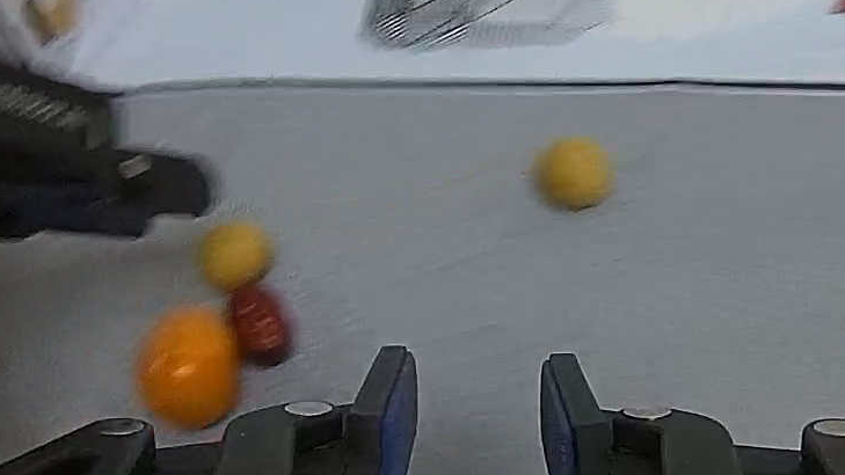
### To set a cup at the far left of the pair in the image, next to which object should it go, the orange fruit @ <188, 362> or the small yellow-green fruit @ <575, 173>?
the orange fruit

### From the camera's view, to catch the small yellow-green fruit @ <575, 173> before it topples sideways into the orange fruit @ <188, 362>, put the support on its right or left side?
left

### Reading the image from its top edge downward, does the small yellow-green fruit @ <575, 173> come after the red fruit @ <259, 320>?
no

